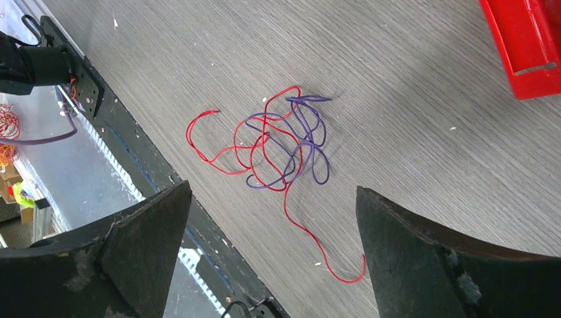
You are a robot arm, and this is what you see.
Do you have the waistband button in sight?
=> No.
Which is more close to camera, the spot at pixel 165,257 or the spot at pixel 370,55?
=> The spot at pixel 165,257.
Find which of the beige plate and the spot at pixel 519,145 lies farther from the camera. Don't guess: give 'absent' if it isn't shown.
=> absent
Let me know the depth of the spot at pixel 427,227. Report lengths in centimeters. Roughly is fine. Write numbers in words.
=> Nine centimetres.
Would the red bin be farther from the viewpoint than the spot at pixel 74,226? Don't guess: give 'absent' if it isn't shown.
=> No.
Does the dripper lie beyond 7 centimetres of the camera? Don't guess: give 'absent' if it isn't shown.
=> absent
